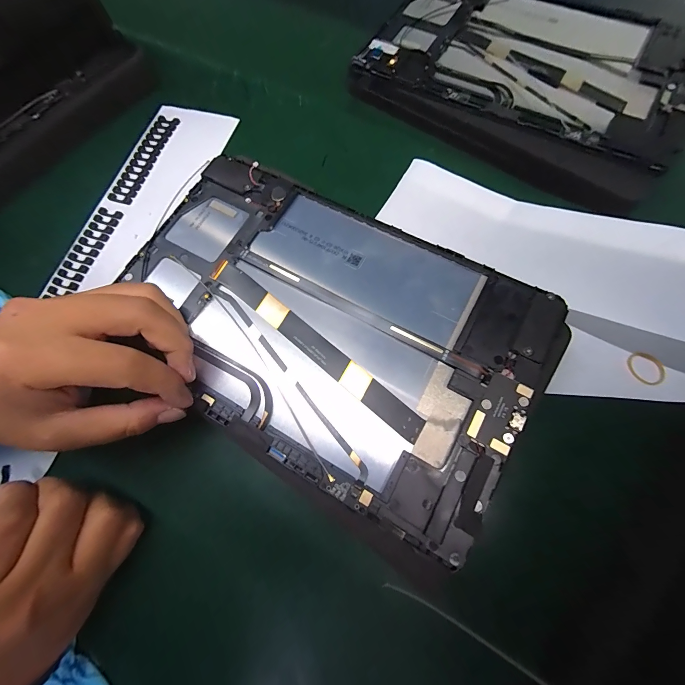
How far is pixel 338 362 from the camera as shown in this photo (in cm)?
17.1

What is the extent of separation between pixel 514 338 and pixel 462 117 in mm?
178

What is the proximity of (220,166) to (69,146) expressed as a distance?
0.155 metres

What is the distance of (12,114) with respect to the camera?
23.7cm

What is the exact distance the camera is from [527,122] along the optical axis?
227mm

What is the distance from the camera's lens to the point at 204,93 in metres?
0.283

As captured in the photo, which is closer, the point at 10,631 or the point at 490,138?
the point at 10,631

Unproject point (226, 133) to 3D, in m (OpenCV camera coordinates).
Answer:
(-0.098, -0.177, 0.264)

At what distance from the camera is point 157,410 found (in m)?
0.154

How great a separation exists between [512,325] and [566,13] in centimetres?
29.3

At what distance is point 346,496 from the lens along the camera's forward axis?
14.9cm

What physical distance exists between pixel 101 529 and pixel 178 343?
0.319ft

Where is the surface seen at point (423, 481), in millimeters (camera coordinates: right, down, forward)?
(38, 65, 147)

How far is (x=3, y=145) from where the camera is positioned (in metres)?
0.239

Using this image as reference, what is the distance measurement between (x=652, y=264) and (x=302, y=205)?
21.0 centimetres

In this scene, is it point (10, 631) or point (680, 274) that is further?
point (680, 274)

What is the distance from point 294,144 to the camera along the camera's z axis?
25.8cm

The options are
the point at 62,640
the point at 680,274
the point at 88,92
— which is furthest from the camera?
the point at 88,92

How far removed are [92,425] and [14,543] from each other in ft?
0.176

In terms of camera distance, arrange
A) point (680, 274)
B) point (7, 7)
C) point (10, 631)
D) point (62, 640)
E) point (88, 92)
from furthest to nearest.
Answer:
1. point (88, 92)
2. point (7, 7)
3. point (680, 274)
4. point (62, 640)
5. point (10, 631)

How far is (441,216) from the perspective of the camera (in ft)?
0.732

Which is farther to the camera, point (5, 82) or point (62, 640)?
point (5, 82)

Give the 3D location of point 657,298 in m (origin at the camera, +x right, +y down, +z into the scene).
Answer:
(0.169, -0.023, 0.168)
